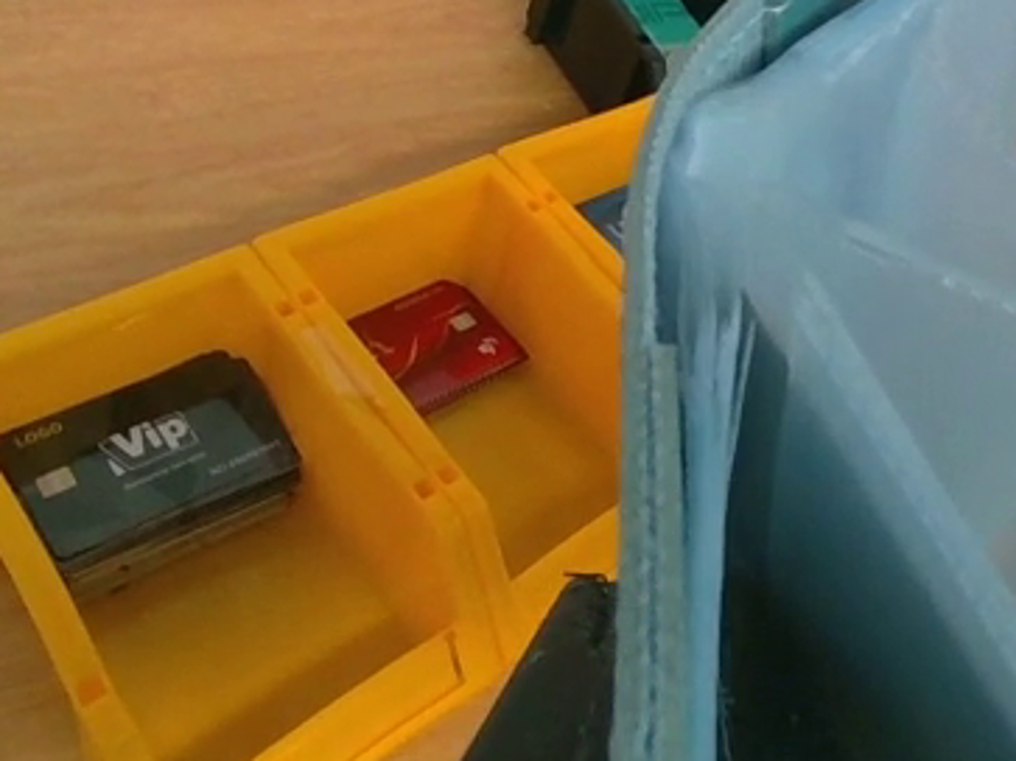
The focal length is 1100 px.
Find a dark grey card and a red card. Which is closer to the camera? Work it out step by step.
Dark grey card: at (144, 471), depth ≈ 38.4 cm
Red card: at (435, 345), depth ≈ 48.9 cm
Comparison: 38.4 < 48.9
Closer to the camera: dark grey card
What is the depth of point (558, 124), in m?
0.638
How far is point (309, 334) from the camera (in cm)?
39.5
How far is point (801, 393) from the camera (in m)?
0.073
